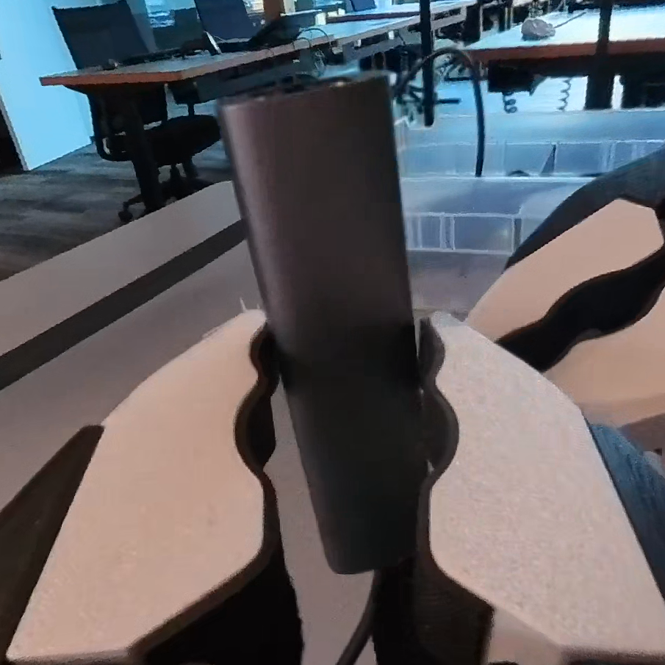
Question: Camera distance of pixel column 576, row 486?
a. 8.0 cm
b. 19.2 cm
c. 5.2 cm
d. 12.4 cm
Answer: a

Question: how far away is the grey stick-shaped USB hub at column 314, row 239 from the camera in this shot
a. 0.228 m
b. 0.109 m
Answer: b

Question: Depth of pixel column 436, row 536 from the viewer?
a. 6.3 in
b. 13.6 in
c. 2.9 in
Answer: c

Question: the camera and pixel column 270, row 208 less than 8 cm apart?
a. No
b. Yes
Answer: a

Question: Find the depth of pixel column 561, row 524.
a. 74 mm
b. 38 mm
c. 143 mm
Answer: a

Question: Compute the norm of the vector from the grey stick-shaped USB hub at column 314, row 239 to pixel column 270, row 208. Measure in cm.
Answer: 0.9 cm

